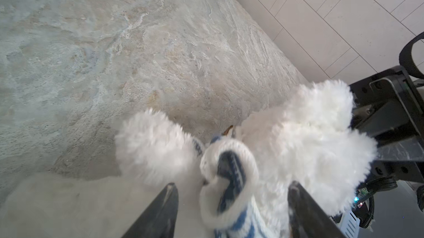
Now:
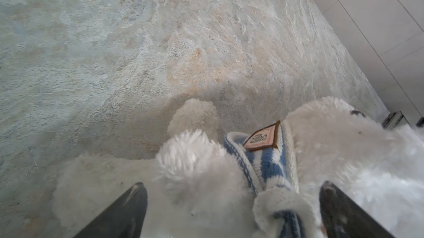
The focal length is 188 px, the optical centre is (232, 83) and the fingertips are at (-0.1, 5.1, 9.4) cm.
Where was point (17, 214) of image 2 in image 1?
out of view
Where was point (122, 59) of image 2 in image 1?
[75, 113]
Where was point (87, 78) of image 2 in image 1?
[36, 139]
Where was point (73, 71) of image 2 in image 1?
[20, 134]
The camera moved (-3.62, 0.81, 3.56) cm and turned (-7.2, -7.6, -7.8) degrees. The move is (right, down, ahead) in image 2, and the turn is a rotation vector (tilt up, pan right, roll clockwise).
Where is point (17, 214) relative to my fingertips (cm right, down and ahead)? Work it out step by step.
Match in image 1: out of view, so can't triangulate
Estimated depth ≈ 17.4 cm
Right of the camera ≈ -20.0 cm
Down from the camera ≈ 11.3 cm
From the fingertips = (right, down, depth) − fingertips = (-20.0, 11.3, 17.4) − (-0.1, 5.1, 9.4) = (-19.9, 6.2, 8.0) cm
Would the fingertips close on that exact spot? no
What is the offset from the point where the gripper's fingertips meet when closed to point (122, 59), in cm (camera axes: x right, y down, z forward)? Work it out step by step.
Match in image 1: (75, 113)
Lens distortion: small, but non-square pixels can throw off triangulation
Estimated depth ≈ 28.1 cm
Right of the camera = (x − centre x) × depth ÷ focal length = (122 − 232) × 28.1 ÷ 188 = -16.4 cm
Down from the camera = (y − centre y) × depth ÷ focal length = (59 − 83) × 28.1 ÷ 188 = -3.6 cm
From the fingertips = (right, down, depth) − fingertips = (-16.4, -3.6, 28.1) − (-0.1, 5.1, 9.4) = (-16.3, -8.7, 18.7) cm
Would the fingertips close on that exact spot? no
